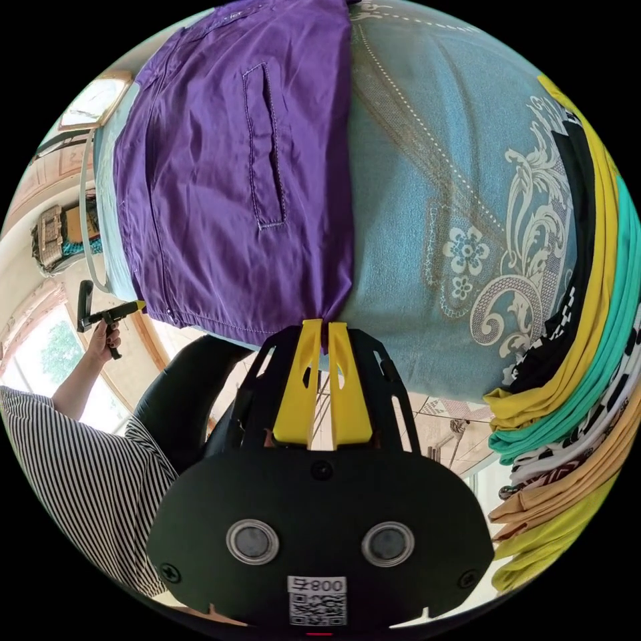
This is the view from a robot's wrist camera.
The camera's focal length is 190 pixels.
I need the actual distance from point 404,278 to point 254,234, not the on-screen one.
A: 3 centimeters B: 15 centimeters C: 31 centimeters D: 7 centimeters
B
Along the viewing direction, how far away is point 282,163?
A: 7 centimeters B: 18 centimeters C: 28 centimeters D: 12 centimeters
D
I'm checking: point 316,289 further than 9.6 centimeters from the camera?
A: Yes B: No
A
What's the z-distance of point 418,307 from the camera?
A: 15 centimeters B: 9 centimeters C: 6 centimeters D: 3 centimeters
A
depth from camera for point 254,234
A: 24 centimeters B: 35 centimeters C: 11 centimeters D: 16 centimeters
D
